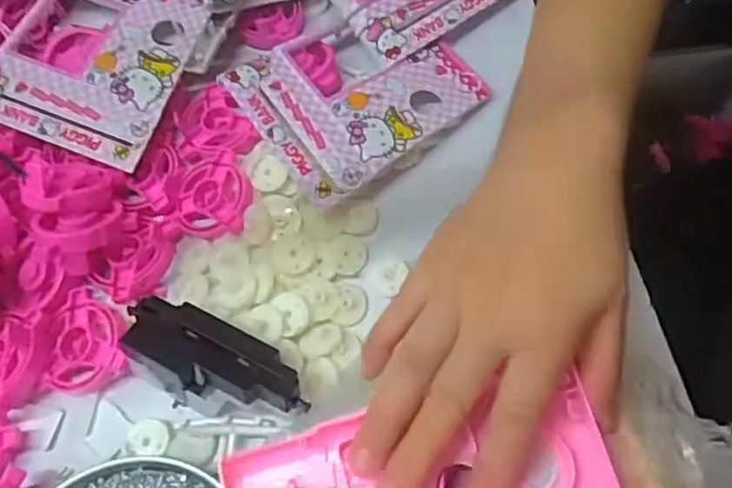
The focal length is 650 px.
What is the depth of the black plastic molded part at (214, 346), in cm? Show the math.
Edges: (128, 311), (309, 406)
Physical size ≈ 10.4 cm
Apparent size = sqrt((309 - 128)^2 + (406 - 311)^2) = 204 px
Distance from the camera = focal length * physical size / apparent size = 650 * 10.4 / 204 = 33.1 cm
